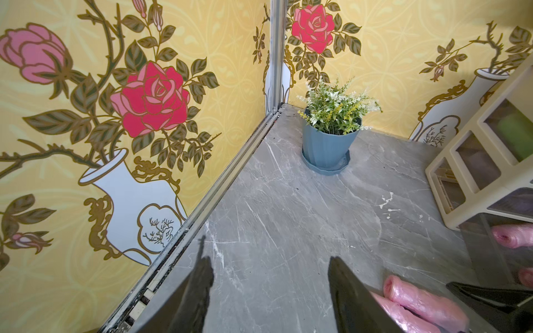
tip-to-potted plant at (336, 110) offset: 5.4 in right, then 0.2 in up, then 12.3 in forward
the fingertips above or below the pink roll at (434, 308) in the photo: above
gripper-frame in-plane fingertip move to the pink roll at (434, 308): 10.0 in right, then 9.0 in down
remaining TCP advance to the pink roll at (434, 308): 3.8 in
